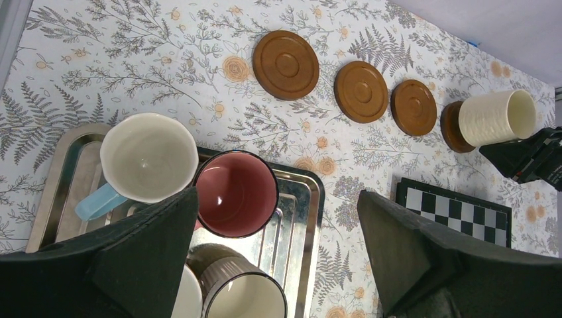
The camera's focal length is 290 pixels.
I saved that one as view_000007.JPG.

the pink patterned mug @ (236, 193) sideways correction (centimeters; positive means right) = -6
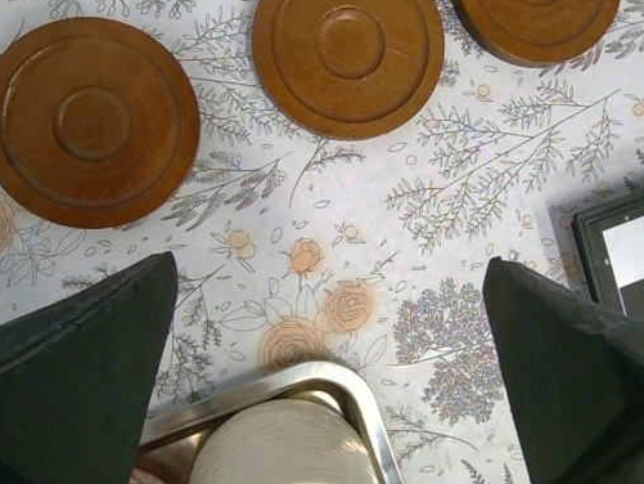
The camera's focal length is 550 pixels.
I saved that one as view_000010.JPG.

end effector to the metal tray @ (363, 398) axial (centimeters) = 3
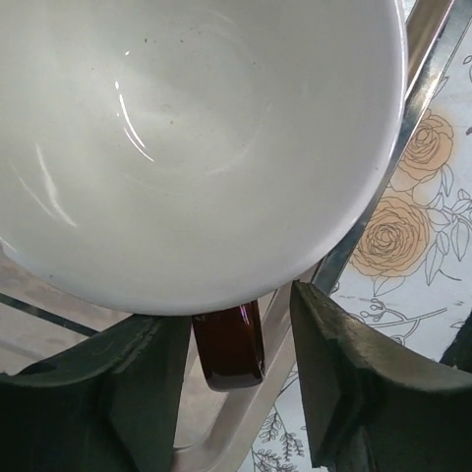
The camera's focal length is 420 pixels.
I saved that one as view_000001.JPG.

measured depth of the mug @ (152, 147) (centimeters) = 13
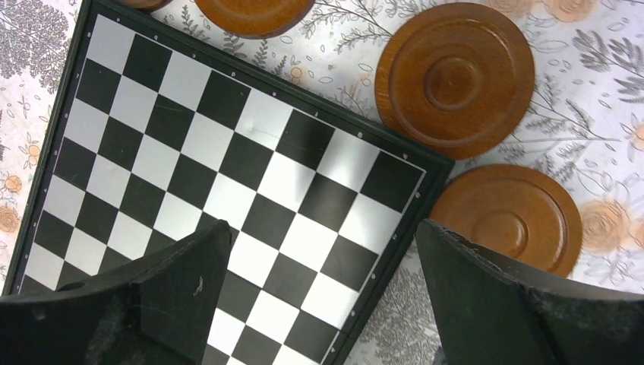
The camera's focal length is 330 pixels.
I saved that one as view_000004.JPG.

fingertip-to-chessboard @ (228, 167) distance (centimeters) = 14
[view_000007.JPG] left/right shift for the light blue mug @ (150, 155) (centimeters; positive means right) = -16
